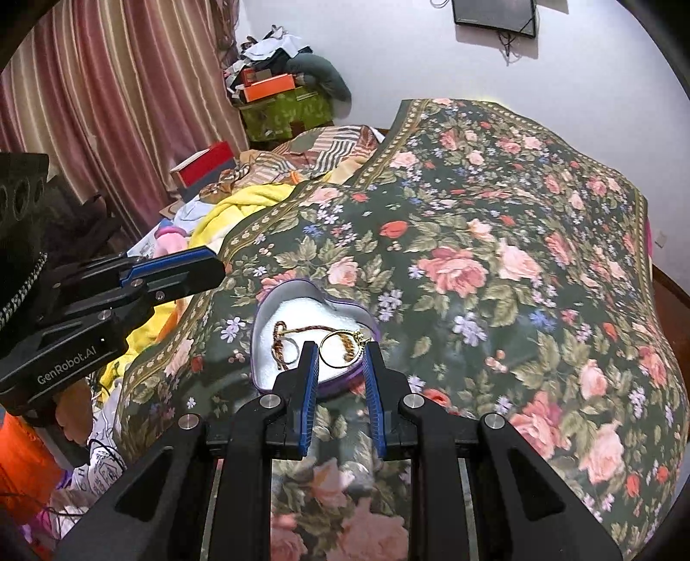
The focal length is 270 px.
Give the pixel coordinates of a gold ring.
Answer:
(340,350)

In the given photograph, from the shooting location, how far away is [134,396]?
226 mm

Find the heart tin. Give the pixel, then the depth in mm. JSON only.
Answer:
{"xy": [367, 317], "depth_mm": 200}

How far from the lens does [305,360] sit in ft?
0.341

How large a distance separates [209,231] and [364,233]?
0.329 meters

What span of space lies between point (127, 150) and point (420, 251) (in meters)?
1.720

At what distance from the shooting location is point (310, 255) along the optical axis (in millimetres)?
292

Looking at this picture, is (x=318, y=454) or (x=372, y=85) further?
(x=372, y=85)

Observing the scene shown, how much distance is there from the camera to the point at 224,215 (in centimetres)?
46.8

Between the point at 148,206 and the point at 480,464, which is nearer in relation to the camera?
the point at 480,464

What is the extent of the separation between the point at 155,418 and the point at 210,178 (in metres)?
1.078

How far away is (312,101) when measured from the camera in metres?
1.356

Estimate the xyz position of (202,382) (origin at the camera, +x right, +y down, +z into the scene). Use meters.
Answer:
(-0.118, 0.086, 0.204)

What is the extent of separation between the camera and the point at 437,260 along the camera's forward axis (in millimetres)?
232

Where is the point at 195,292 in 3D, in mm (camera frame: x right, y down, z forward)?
(-73, 4, 125)

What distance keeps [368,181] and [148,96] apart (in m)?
1.626

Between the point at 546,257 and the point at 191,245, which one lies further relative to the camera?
the point at 191,245

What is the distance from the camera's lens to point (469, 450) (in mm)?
61

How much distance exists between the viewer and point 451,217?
0.267 m
